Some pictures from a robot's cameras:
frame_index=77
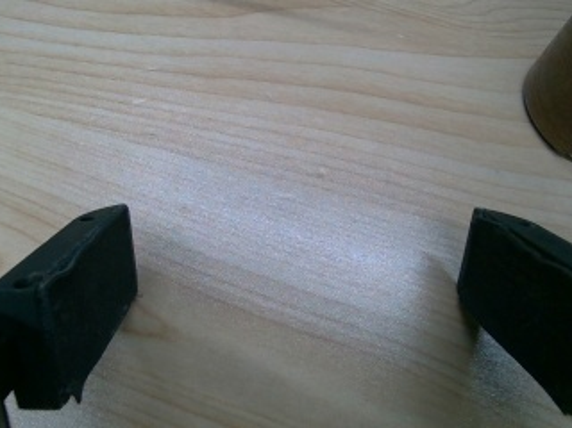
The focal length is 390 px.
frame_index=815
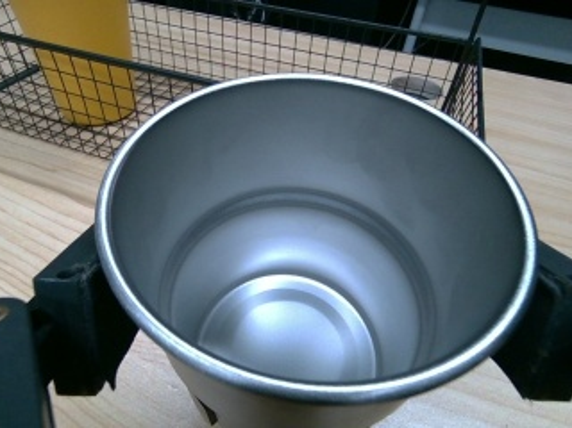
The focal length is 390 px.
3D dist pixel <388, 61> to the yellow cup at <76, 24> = 0.310 m
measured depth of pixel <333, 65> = 0.409 m
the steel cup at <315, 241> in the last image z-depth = 0.122 m
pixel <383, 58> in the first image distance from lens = 0.139 m
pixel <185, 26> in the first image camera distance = 0.142 m
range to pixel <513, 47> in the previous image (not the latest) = 0.144 m
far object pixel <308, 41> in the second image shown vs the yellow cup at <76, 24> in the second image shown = Pixel <308, 41> in the second image shown
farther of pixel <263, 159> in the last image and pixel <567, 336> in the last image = Pixel <263, 159> in the last image
